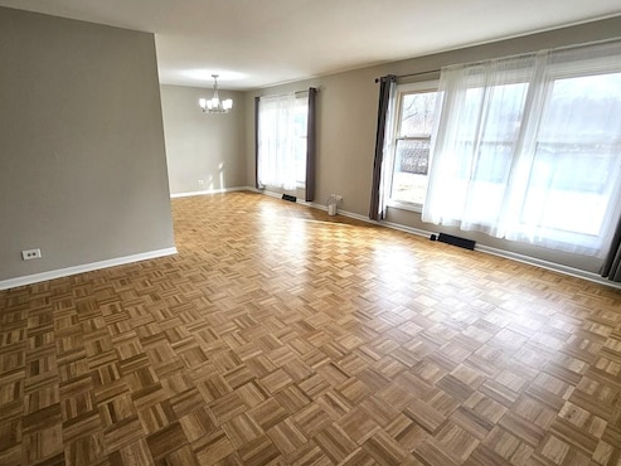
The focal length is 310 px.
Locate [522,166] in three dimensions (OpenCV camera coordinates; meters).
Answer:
(2.27, -0.73, 3.63)

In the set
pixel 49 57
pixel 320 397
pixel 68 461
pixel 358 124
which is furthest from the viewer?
pixel 358 124

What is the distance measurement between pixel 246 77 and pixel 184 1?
347 centimetres

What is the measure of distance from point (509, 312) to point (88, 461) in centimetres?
300

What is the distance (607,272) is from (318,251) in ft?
9.34

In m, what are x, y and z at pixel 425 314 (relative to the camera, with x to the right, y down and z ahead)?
(0.91, 0.66, 2.64)

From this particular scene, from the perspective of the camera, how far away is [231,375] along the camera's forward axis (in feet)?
5.98

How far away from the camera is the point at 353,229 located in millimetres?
4929

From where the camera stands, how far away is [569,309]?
2863mm

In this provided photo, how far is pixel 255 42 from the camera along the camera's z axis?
349 cm

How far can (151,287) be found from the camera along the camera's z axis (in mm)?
2821

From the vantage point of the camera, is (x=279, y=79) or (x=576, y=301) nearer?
(x=576, y=301)

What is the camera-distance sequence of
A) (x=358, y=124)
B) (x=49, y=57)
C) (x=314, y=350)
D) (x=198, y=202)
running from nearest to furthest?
(x=314, y=350) → (x=49, y=57) → (x=358, y=124) → (x=198, y=202)

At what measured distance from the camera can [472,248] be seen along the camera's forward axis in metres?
4.26

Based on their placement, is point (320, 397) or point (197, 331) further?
point (197, 331)

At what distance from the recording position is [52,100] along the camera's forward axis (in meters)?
2.60

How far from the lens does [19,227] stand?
2625 mm

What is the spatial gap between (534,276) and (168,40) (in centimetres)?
472

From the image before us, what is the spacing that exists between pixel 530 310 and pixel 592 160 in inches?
64.3

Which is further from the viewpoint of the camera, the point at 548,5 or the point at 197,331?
the point at 548,5

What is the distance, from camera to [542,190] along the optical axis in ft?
11.6

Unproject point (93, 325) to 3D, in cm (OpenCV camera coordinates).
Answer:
(-164, 70, 220)

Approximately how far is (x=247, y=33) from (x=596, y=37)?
3.28m
